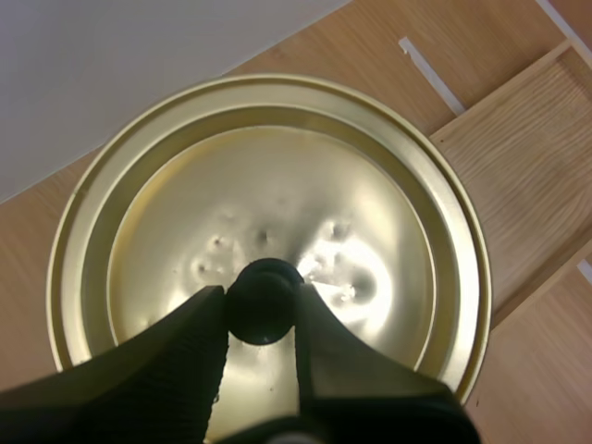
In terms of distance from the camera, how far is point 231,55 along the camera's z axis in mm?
306

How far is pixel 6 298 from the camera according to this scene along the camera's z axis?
25.3 cm

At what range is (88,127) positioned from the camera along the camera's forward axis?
27.8 cm

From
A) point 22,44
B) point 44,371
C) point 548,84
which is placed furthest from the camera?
point 548,84

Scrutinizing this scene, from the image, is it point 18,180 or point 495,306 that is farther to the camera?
point 495,306

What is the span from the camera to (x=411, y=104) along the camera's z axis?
0.329 meters

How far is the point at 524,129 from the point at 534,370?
21.6cm

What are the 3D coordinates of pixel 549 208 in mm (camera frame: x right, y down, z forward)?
(225, -11, 324)

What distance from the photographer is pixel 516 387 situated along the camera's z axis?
11.71 inches

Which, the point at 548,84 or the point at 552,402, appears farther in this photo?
the point at 548,84

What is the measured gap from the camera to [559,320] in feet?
1.027

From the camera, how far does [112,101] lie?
0.285 metres

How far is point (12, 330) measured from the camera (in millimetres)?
250

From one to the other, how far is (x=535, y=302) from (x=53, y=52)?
0.456 m

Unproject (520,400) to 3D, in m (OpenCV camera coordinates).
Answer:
(0.181, 0.149, 0.296)

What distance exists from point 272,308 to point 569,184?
0.342 m

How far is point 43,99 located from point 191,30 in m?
0.130

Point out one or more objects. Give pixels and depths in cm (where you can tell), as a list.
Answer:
- knob (264, 301): 11.4 cm
- lid (277, 213)
